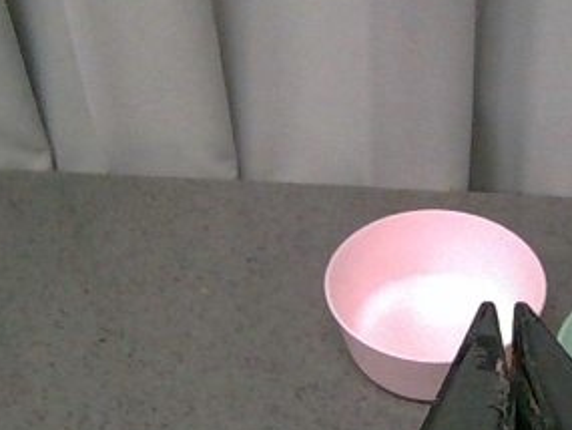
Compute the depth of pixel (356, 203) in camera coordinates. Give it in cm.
Estimated at 57.2 cm.
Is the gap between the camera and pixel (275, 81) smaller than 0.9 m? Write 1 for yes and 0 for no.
1
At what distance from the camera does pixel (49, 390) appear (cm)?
Around 46.2 cm.
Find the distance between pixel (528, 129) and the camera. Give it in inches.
Somewhere near 21.4 in.
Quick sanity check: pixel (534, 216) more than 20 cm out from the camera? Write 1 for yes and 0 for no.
1
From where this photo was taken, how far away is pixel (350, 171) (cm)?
About 58.1 cm.
